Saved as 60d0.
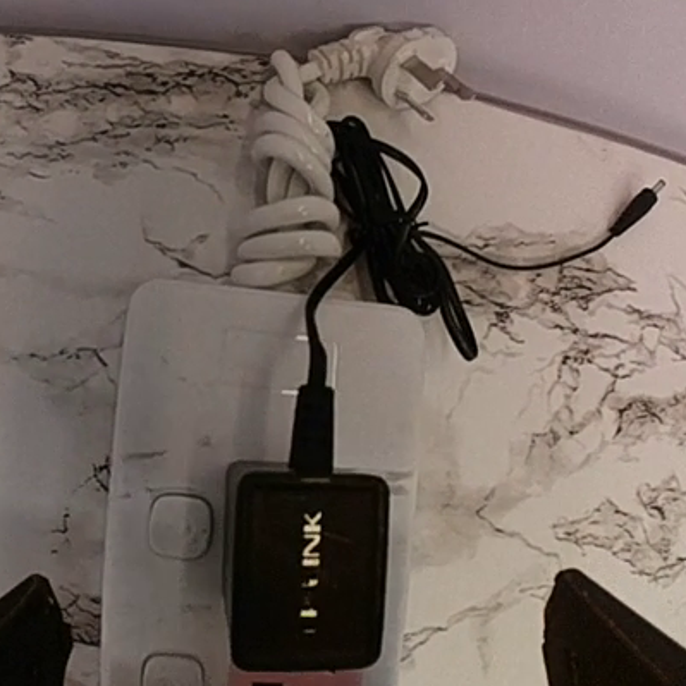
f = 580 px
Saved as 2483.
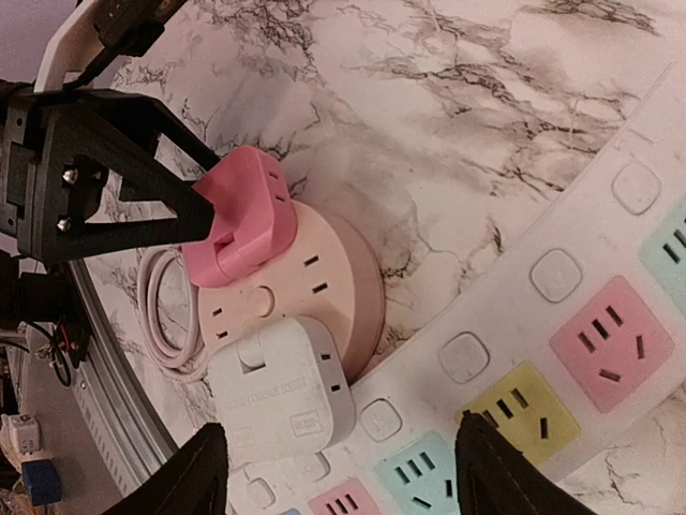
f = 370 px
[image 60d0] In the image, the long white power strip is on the left.
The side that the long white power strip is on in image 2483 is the right.
